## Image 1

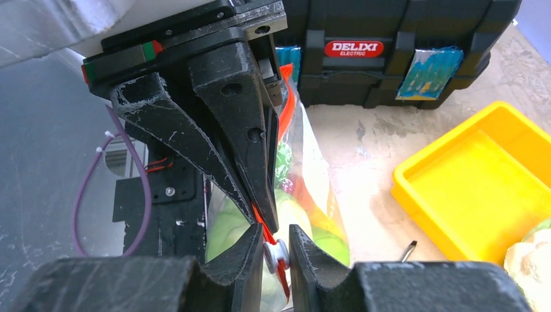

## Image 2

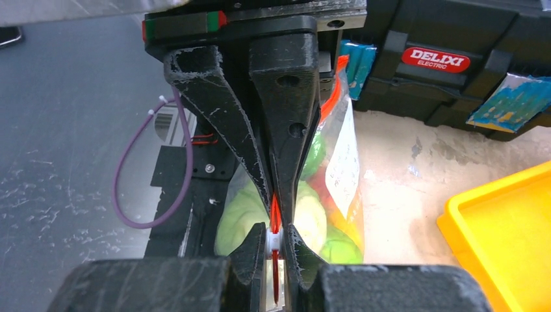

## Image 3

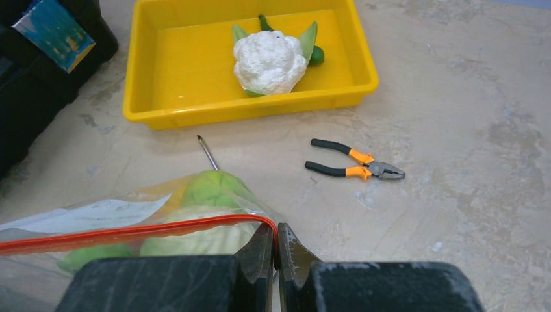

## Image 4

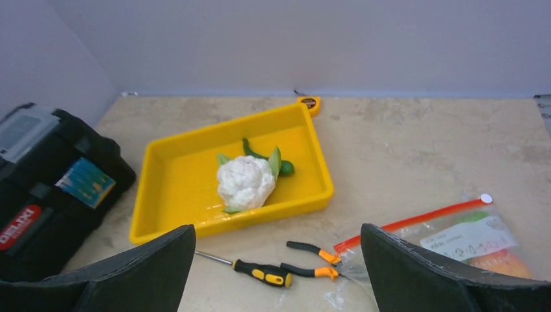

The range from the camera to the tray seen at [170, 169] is 655 millimetres.
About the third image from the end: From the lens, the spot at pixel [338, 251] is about 237 millimetres away.
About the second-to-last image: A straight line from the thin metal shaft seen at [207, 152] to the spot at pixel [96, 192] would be 176 millimetres long.
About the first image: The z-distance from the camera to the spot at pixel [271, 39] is 139 millimetres.
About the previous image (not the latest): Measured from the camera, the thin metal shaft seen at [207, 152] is 436 millimetres away.
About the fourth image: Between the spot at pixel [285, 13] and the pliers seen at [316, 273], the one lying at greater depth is the spot at pixel [285, 13].
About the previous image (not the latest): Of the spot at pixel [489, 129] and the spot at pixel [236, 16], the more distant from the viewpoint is the spot at pixel [236, 16].
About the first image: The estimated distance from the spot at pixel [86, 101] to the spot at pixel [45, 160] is 123 millimetres.
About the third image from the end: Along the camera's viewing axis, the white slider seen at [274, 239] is 115 millimetres out.
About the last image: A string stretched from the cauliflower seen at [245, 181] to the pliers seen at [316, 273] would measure 191 millimetres.
